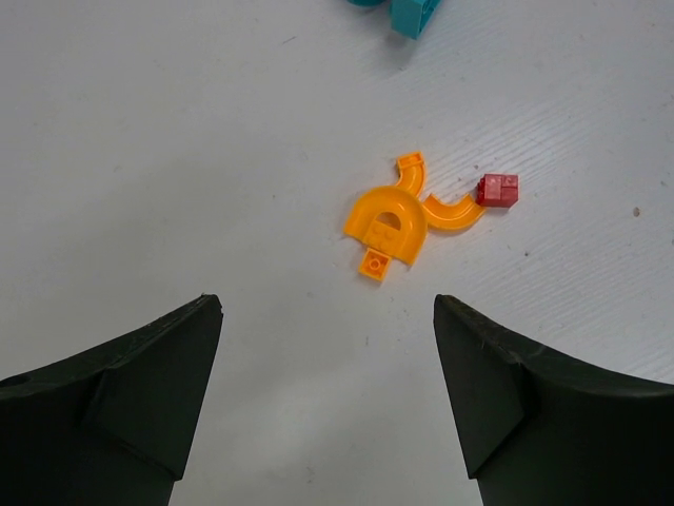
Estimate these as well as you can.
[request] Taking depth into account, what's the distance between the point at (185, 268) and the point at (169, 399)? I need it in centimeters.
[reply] 17.5 cm
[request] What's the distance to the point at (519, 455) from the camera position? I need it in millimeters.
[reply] 77 mm
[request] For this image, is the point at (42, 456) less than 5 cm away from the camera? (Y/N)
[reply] N
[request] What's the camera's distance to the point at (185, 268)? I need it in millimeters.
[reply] 269 mm
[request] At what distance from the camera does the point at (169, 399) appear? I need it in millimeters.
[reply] 107 mm
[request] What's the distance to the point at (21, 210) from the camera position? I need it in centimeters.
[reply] 28.9 cm
